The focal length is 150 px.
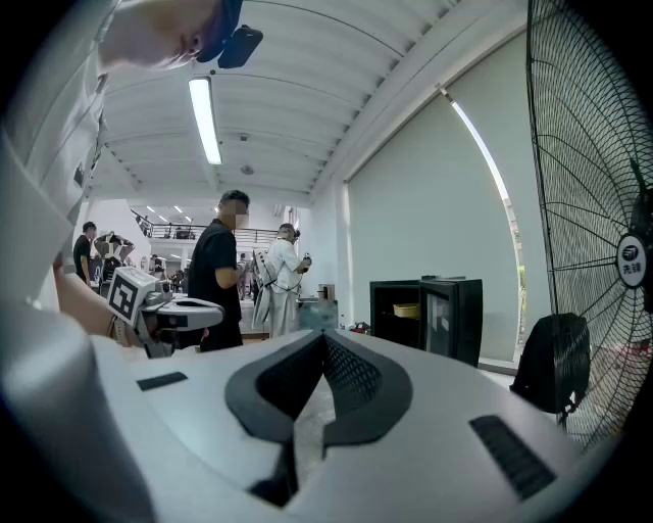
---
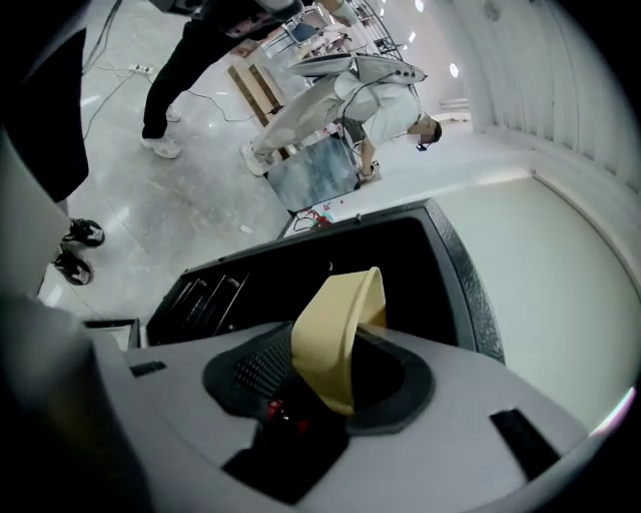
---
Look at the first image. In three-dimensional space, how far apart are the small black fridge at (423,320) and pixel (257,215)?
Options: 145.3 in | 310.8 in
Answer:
310.8 in
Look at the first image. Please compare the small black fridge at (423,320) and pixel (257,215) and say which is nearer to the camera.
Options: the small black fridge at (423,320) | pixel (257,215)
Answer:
the small black fridge at (423,320)
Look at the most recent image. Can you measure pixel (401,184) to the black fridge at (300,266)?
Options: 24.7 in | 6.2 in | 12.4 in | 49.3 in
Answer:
49.3 in
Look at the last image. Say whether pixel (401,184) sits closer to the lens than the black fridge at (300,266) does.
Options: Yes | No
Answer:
No
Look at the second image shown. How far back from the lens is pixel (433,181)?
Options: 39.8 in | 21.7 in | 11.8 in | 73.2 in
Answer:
39.8 in
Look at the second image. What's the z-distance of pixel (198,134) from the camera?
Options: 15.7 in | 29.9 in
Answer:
29.9 in
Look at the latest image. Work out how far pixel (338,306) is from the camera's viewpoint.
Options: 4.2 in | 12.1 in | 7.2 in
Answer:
4.2 in
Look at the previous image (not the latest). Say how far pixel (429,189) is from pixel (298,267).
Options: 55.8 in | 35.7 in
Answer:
55.8 in
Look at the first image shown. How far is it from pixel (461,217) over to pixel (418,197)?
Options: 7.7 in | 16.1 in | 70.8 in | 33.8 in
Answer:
16.1 in
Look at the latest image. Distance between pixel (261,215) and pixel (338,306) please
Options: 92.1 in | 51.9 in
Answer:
51.9 in
